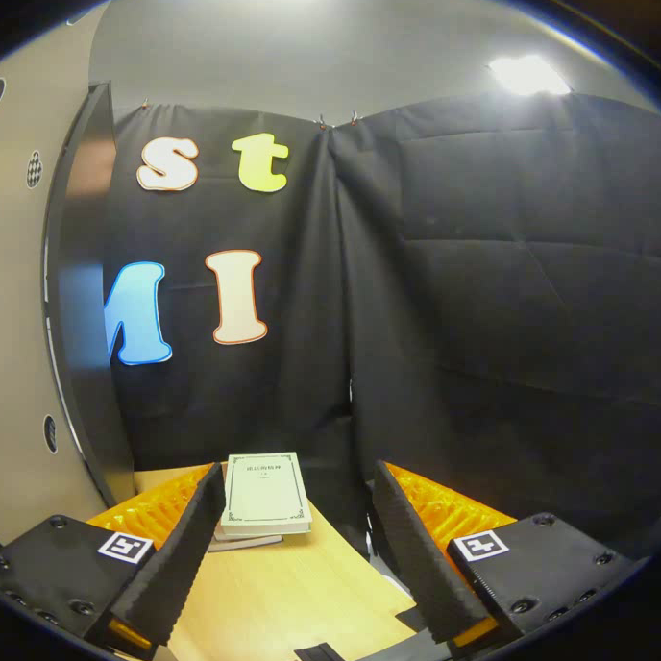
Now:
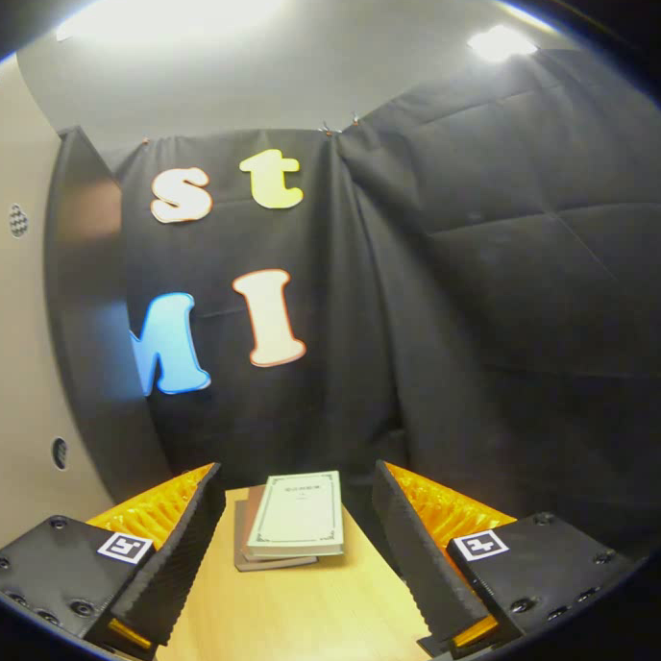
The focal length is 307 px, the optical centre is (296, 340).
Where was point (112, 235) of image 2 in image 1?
[101, 196]
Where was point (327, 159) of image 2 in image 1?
[316, 151]
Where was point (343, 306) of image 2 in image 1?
[307, 295]
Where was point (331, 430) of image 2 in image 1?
[283, 413]
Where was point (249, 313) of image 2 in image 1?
[217, 291]
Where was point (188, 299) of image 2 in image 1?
[160, 269]
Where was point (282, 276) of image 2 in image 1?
[255, 258]
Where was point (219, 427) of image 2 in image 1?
[174, 401]
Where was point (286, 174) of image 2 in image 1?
[275, 159]
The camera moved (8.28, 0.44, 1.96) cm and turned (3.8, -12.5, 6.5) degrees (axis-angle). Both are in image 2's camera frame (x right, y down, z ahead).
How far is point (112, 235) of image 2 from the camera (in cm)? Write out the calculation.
Match in image 1: (101, 196)
Lens distortion: too large to triangulate
Depth ≈ 50.7 cm
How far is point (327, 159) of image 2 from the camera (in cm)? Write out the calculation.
Match in image 1: (316, 151)
Lens distortion: too large to triangulate
Depth ≈ 95.9 cm
